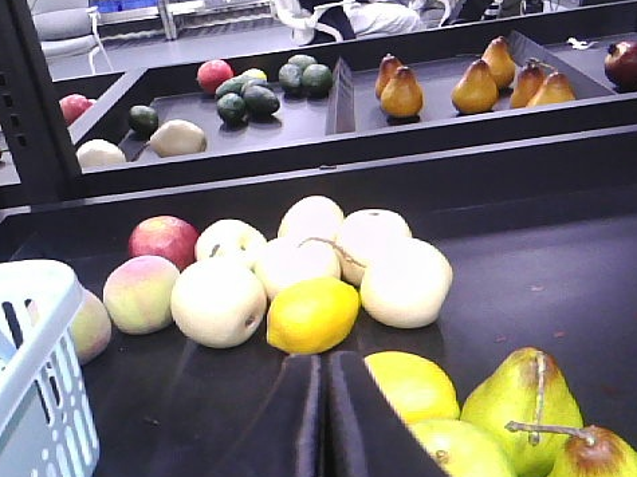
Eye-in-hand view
farthest of the spot at pixel 585,63 and the spot at pixel 571,126 ... The spot at pixel 585,63.
depth order the spot at pixel 561,119 vs the spot at pixel 228,294 - farther ... The spot at pixel 561,119.
depth at the spot at pixel 551,182 ... 809 mm.
depth to the spot at pixel 604,448 ... 338 mm.
